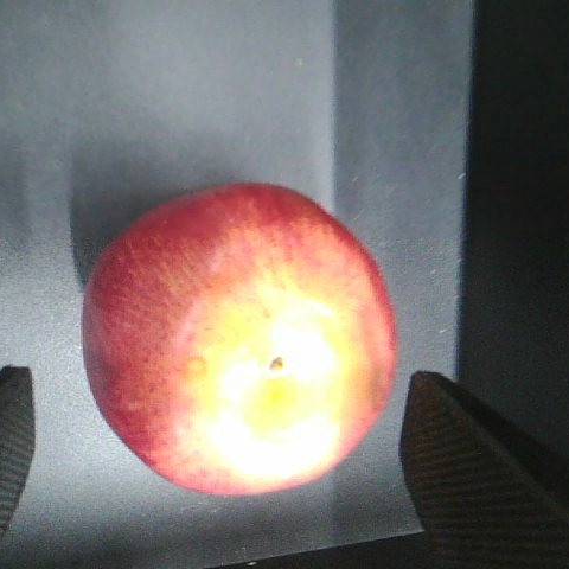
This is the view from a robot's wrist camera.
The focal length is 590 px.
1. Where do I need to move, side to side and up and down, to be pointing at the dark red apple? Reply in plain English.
3 mm right and 11 mm up to line up with the dark red apple.
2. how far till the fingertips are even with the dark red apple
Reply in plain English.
About 11 mm.
